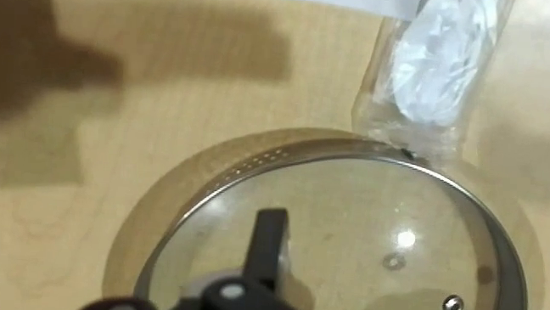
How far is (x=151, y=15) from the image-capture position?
0.946ft

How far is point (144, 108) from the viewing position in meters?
0.304

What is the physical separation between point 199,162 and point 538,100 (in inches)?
6.86

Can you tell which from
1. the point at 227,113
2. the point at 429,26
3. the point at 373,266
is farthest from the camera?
the point at 373,266

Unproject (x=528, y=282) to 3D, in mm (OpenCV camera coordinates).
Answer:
(147, 74, 346)

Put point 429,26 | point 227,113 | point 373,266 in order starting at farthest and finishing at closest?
1. point 373,266
2. point 227,113
3. point 429,26

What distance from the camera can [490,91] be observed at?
30.4 cm

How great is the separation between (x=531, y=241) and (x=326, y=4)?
0.575 ft

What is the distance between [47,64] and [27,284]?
0.118 meters

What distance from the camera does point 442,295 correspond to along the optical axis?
1.139 feet

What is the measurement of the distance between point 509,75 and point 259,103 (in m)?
0.125

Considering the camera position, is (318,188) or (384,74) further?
(318,188)

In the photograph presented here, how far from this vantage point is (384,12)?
285 millimetres

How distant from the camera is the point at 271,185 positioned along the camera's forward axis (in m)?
0.317

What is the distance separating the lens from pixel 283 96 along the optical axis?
11.94 inches

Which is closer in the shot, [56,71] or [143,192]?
[56,71]

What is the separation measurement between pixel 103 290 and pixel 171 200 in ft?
0.213

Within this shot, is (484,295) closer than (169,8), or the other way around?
(169,8)

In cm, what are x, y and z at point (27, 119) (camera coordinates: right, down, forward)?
(-11.4, -1.6, 30.5)

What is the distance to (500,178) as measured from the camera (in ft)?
1.055

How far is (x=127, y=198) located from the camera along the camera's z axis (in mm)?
321

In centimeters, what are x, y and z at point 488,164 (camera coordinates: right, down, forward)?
(11.3, 0.5, 31.8)

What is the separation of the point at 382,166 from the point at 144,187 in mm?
120
